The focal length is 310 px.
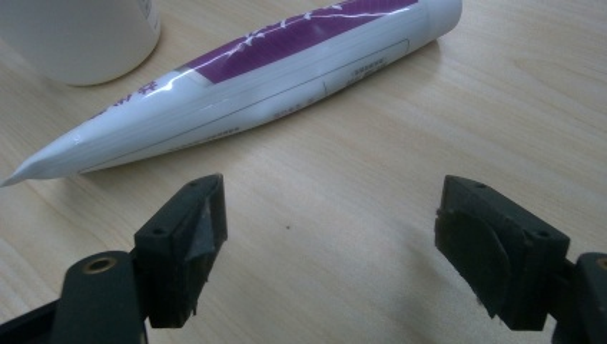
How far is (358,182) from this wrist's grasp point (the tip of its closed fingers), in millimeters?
26

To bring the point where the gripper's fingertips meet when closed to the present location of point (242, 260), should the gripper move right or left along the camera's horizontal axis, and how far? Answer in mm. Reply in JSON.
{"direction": "left", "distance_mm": 32}

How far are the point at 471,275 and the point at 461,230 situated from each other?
0.01 meters

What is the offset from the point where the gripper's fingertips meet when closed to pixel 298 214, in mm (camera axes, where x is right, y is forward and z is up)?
(-11, 17, -11)

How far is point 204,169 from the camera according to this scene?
0.463 ft

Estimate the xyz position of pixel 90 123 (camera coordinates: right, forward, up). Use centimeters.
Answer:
(-8.3, 12.1, 1.9)

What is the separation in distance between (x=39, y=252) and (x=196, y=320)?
7.5 cm

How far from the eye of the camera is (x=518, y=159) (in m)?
0.13

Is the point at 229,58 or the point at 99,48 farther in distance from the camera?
the point at 99,48

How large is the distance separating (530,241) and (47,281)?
162mm

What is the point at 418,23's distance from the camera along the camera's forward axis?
14.2 cm

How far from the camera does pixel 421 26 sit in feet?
0.47

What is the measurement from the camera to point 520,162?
13.3 centimetres

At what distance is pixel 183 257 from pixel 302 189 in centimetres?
7.2

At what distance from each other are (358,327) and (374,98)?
102mm

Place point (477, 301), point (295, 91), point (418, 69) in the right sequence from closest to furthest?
1. point (477, 301)
2. point (295, 91)
3. point (418, 69)

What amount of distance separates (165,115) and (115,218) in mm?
51

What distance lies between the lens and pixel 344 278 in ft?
0.38

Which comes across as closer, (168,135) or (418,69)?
(168,135)

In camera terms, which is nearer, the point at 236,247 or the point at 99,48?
the point at 236,247

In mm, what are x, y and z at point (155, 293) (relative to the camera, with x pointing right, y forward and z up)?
(-31, 66, -26)

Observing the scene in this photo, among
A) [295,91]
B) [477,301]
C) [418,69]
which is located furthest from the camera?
[418,69]

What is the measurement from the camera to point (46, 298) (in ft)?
0.39

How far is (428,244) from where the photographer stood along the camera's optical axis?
120mm

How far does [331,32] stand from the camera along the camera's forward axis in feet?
0.45

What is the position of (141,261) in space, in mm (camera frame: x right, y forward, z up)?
(-33, 64, -19)

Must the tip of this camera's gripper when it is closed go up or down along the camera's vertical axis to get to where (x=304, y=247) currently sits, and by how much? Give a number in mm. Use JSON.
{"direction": "down", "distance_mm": 23}
